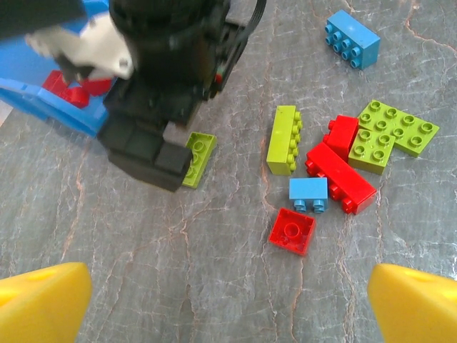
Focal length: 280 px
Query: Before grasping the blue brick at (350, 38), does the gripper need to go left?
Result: No
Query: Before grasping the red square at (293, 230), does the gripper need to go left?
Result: No
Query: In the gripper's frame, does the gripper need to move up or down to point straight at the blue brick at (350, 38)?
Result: Up
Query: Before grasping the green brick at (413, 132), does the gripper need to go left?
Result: No
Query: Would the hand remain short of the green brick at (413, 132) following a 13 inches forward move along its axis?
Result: No
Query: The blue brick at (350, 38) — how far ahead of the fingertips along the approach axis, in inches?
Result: 10.1 inches
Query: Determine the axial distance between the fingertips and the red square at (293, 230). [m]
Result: 0.131 metres
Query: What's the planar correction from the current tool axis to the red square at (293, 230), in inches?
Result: 2.2 inches right, 3.2 inches down
